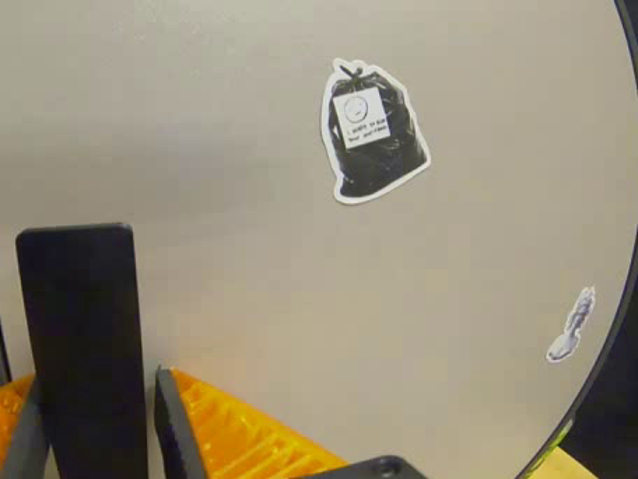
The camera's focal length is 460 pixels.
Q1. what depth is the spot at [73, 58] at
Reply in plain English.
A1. 11.8 cm.

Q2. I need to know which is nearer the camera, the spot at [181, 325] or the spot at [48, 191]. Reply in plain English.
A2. That would be the spot at [48, 191].

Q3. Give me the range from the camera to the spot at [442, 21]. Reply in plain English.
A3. I'd estimate 16.4 cm.

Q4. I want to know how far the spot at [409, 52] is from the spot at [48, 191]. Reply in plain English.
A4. I'd say 13.8 cm.

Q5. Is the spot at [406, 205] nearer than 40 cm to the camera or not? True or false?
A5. True.

